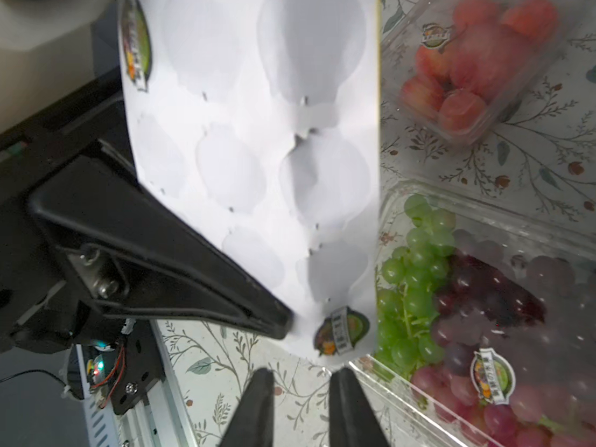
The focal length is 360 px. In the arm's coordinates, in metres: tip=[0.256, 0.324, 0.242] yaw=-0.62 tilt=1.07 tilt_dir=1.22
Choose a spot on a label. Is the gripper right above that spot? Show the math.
Label: at (492, 372)
Going straight down, the gripper lands at: (434, 406)
Error right in the picture: about 0.042 m
Error up in the picture: about 0.013 m
Picture right, in the arm's axes = (cos(yaw), sin(yaw)) = (cos(-0.62), sin(-0.62)) = (0.814, -0.581)
Picture up, in the arm's axes = (-sin(yaw), cos(yaw)) = (0.581, 0.814)
Move = error right * picture right + error up * picture up = 0.042 * (0.814, -0.581) + 0.013 * (0.581, 0.814) = (0.042, -0.014) m
Goal = tip + move = (0.256, 0.324) + (0.042, -0.014) = (0.298, 0.310) m
Distance to move = sqrt(0.042^2 + (-0.014)^2) = 0.044 m
Lined up (within 0.02 m)? 0.044 >= 0.02, so no
